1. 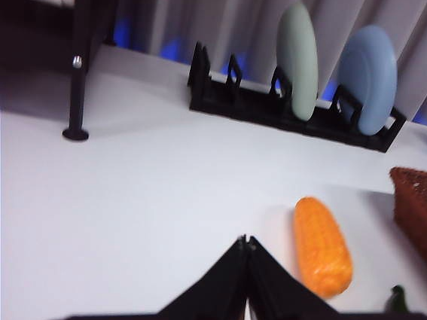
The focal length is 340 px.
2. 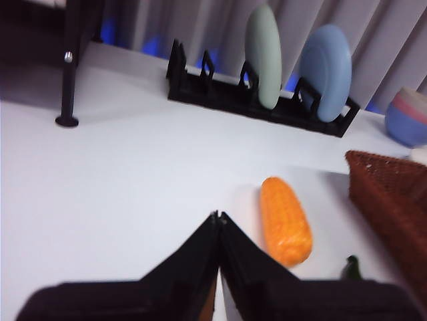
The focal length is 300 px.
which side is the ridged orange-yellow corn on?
right
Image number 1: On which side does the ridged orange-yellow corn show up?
right
